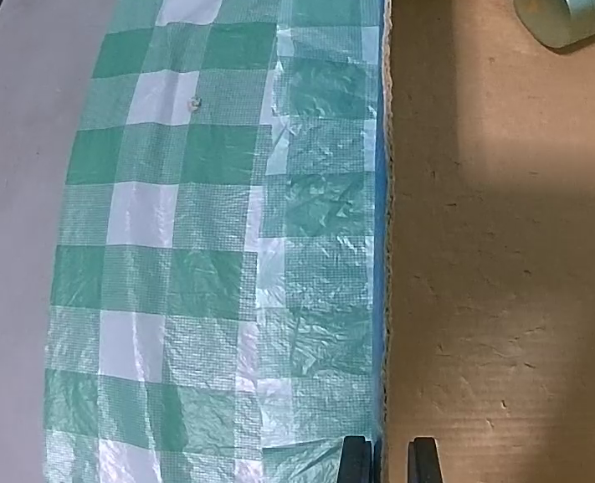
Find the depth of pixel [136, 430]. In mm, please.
216 millimetres
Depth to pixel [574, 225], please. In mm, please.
207 millimetres
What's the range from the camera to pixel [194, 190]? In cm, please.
23.5 centimetres
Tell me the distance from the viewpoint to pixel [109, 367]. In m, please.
0.224 metres
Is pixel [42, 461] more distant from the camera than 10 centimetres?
yes
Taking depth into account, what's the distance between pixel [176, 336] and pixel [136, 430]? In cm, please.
4.8 centimetres
